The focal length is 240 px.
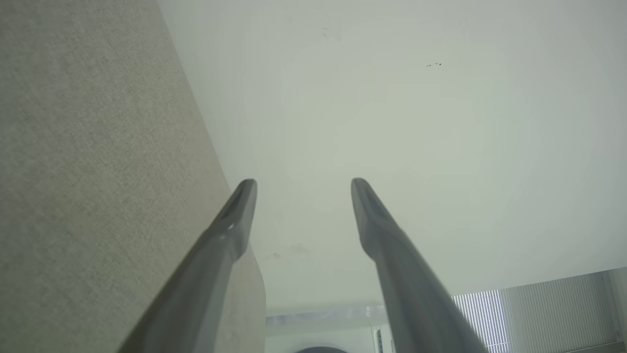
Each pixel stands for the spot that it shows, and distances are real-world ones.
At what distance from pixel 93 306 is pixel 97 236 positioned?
50mm

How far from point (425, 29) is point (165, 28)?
500mm

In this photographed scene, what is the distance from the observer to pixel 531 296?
1.048 metres

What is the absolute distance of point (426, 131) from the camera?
2.148ft

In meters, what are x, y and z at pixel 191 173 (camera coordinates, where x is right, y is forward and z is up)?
(-0.164, 0.327, -0.006)

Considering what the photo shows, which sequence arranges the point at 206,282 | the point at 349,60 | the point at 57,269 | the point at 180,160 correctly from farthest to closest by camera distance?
1. the point at 349,60
2. the point at 180,160
3. the point at 57,269
4. the point at 206,282

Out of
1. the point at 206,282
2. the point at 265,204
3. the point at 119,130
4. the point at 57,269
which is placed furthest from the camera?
the point at 265,204

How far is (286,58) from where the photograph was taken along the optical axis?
52.4cm

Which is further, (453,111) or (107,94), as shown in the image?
(453,111)

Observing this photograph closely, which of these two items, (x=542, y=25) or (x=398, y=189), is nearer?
(x=542, y=25)

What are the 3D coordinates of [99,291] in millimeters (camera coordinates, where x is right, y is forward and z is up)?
(-158, 170, -92)

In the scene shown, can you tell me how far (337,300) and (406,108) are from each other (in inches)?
35.26

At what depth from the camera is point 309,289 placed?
108.3 centimetres

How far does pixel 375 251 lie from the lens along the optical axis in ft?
0.259

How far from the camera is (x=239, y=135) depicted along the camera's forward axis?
617 mm

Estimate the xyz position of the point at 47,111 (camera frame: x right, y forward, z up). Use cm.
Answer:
(-17.1, 14.5, 3.8)

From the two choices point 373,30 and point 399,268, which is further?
point 373,30

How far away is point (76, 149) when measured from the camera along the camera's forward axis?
16.4 cm

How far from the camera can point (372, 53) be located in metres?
0.534

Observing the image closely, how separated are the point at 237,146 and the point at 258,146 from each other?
0.180ft

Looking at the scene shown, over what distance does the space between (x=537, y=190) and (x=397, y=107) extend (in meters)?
0.686

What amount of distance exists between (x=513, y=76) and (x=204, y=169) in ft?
2.454

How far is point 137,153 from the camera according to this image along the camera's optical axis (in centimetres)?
22.6
